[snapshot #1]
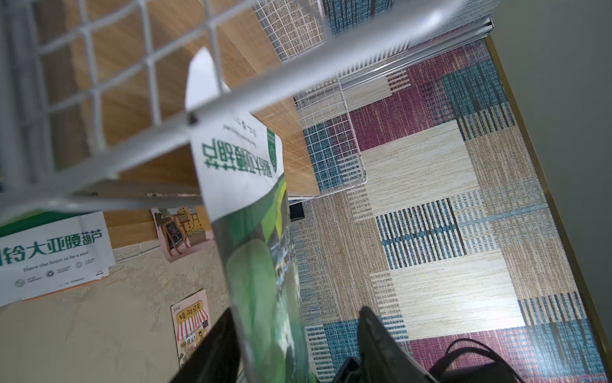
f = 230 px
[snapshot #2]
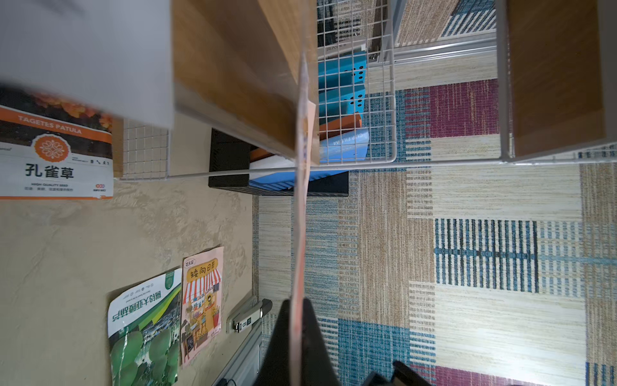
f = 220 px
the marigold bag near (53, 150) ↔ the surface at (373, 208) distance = 61 cm
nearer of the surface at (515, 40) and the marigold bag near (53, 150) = the surface at (515, 40)
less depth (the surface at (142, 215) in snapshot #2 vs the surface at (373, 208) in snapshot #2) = the surface at (142, 215) in snapshot #2
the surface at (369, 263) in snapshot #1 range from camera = 73 cm
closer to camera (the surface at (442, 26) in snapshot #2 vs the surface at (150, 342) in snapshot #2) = the surface at (150, 342) in snapshot #2
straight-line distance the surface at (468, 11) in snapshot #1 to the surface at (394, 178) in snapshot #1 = 45 cm
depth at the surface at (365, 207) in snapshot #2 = 62 cm
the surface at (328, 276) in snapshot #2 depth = 64 cm
